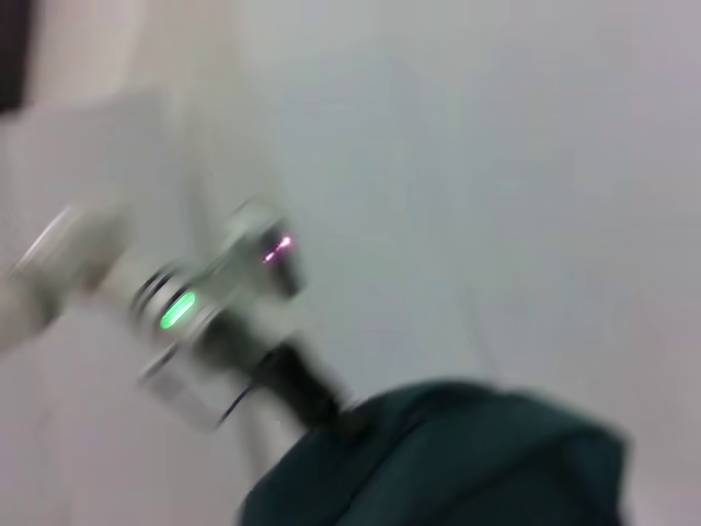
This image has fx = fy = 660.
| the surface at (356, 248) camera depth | 0.968 m |
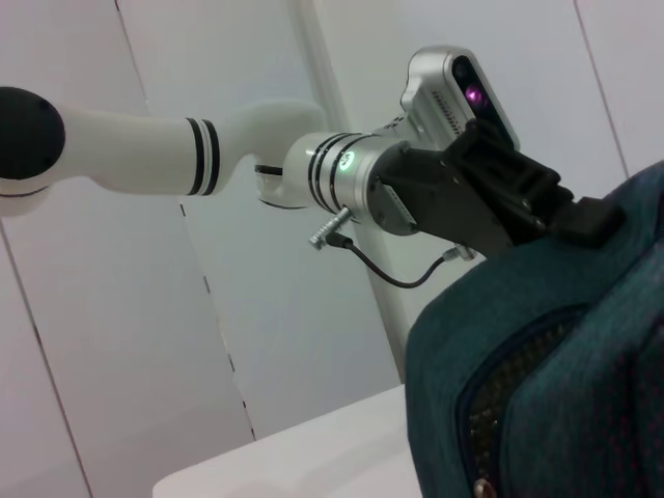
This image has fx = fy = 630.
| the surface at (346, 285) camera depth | 1.492 m |
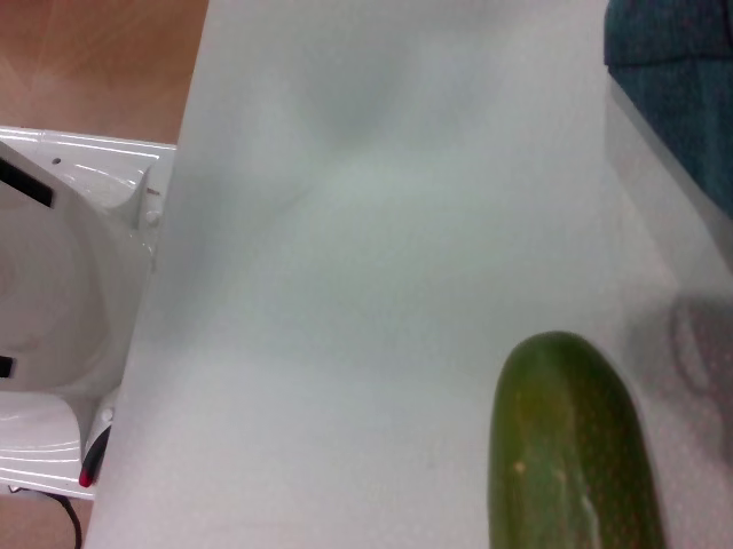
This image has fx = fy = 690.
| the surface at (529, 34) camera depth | 0.248 m |
